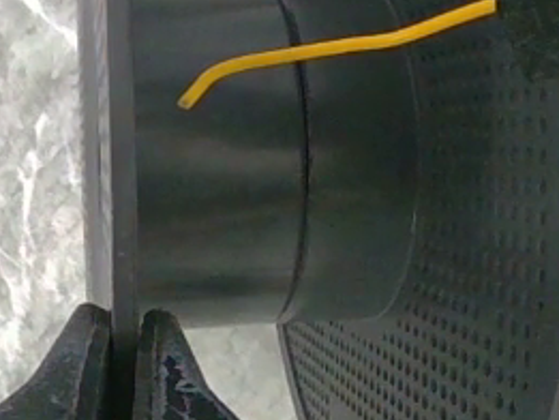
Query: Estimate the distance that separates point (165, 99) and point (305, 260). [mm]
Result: approx. 44 mm
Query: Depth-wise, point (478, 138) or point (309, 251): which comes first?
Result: point (478, 138)
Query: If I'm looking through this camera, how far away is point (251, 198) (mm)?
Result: approx. 187 mm
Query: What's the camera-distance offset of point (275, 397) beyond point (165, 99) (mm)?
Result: approx. 148 mm
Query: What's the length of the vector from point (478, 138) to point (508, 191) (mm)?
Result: approx. 14 mm
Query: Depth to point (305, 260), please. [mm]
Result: approx. 195 mm
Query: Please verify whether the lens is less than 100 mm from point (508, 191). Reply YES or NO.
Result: NO
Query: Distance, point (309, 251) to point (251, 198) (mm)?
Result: approx. 18 mm
